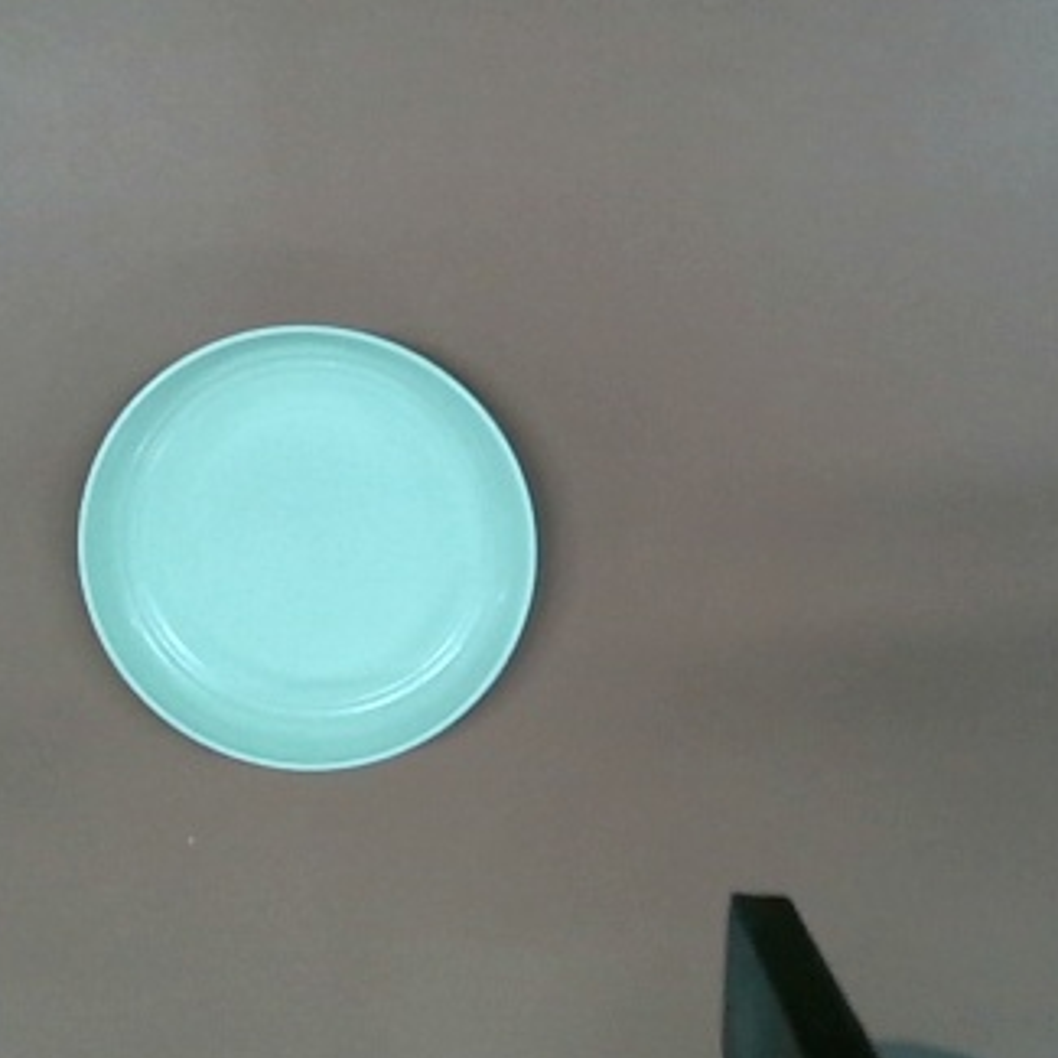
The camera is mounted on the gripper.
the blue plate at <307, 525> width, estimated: 19.8 cm
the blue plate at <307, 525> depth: 56.5 cm
